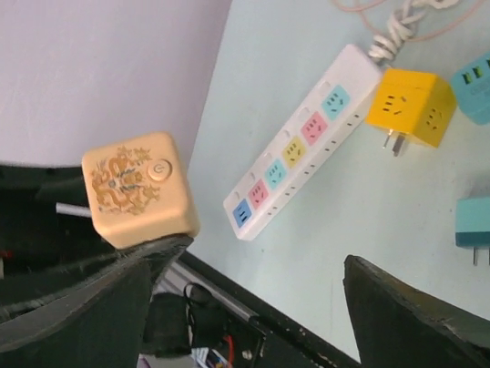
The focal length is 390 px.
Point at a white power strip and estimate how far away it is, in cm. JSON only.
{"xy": [331, 111], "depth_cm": 48.3}
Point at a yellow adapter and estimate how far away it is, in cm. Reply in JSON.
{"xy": [414, 100], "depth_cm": 36.8}
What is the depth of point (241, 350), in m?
0.58
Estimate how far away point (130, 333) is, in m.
0.12
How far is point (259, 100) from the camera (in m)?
0.65
